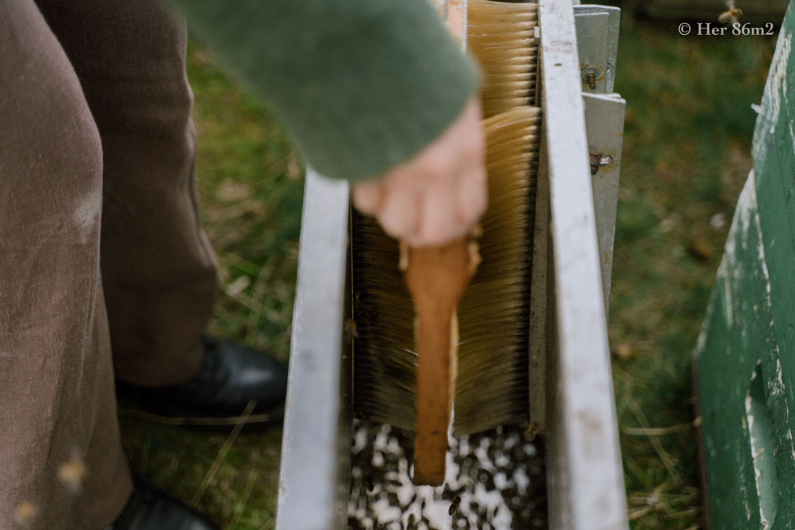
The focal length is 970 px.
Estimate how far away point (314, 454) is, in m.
0.64
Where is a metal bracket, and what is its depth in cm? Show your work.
Location: (605, 172)
Edge pixels: (603, 94), (606, 313)
Size in the image = √((606 − 603)² + (313 − 94)²) = 219 px
Real size ≈ 18.5 cm
Depth = focal length × real size ÷ size in the image = 970 × 18.5 ÷ 219 = 81.9 cm
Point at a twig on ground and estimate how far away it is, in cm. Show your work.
Location: (223, 452)
Edge pixels: (191, 505), (254, 400)
Size in the image = √((254 − 191)² + (505 − 400)²) = 122 px
Real size ≈ 15.5 cm
Depth = focal length × real size ÷ size in the image = 970 × 15.5 ÷ 122 = 123.2 cm
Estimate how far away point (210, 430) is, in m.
1.23
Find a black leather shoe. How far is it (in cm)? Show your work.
Location: (226, 388)
Edge pixels: (144, 400), (286, 376)
Size in the image = √((286 − 144)² + (400 − 376)²) = 144 px
Real size ≈ 18.2 cm
Depth = focal length × real size ÷ size in the image = 970 × 18.2 ÷ 144 = 122.6 cm
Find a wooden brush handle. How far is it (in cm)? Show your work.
Location: (435, 346)
Edge pixels: (430, 482), (440, 246)
Size in the image = √((440 − 430)² + (482 − 246)²) = 236 px
Real size ≈ 17.5 cm
Depth = focal length × real size ÷ size in the image = 970 × 17.5 ÷ 236 = 71.9 cm
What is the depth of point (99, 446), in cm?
91.4
